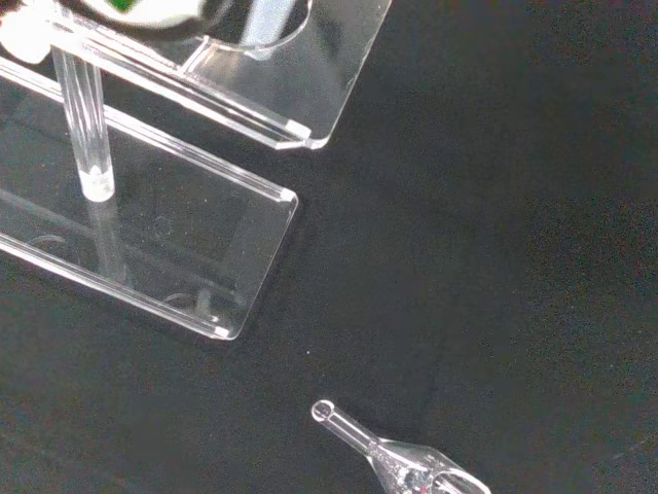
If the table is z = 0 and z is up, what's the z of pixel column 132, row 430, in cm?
0.0 centimeters.
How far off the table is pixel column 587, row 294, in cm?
0.0 centimeters.
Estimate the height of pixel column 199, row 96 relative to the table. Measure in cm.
18.0 centimeters.
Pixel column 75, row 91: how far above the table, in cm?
10.0 centimeters.
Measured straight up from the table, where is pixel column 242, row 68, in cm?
18.4 centimeters.
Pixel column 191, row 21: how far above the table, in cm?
18.6 centimeters.
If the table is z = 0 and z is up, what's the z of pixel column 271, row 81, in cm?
18.4 centimeters.
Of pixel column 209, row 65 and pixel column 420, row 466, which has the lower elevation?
Pixel column 420, row 466.
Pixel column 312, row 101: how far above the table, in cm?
18.4 centimeters.
